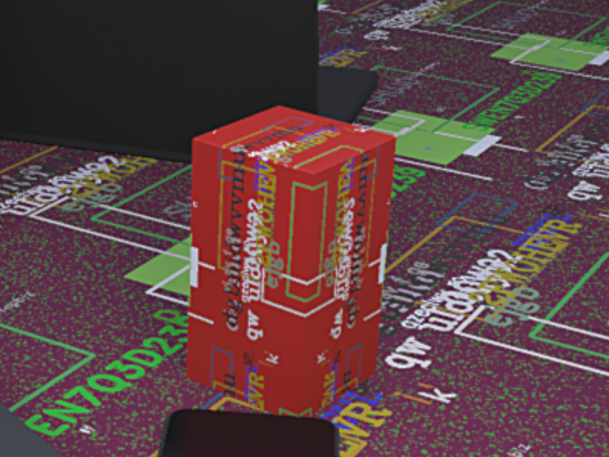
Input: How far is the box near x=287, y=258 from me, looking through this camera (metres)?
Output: Approx. 0.613 m
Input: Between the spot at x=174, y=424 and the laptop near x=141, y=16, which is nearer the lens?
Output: The spot at x=174, y=424
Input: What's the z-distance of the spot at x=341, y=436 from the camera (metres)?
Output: Approx. 0.631 m
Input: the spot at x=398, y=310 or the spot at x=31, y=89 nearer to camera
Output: The spot at x=398, y=310
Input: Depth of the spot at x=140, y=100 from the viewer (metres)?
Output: Approx. 0.917 m
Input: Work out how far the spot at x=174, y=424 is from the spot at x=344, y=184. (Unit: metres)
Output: Approx. 0.126 m
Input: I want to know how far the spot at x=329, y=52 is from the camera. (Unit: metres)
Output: Approx. 1.206 m
